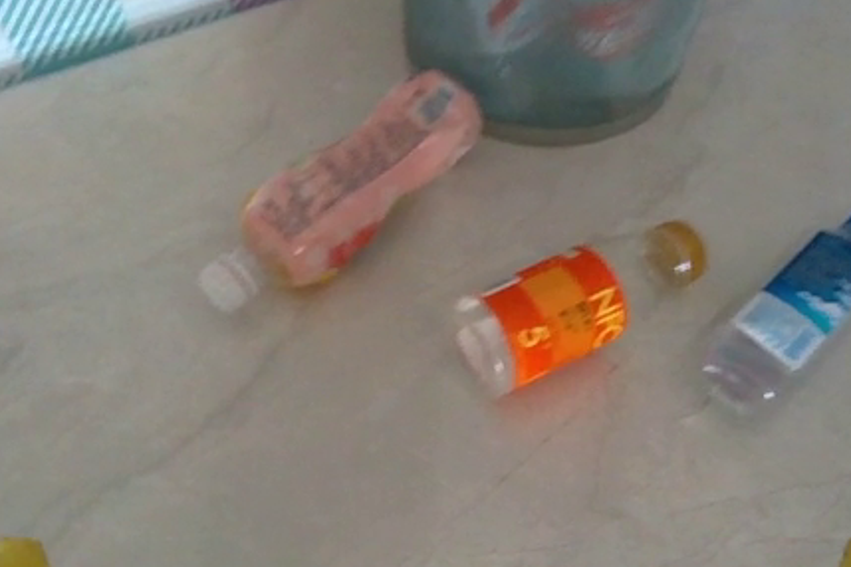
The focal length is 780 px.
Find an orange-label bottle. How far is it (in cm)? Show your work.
Location: (560, 308)
Endpoints: (532, 265), (578, 358)
Span in pixels = √((578 - 532)² + (358 - 265)²) = 104 px
Physical span ≈ 5.5 cm
Depth = focal length · physical span / span in pixels = 780 · 5.5 / 104 = 41.2 cm
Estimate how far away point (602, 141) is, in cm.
56.2
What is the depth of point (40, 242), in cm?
50.5
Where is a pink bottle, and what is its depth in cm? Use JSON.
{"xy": [318, 213], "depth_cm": 44.5}
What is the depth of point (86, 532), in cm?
39.7
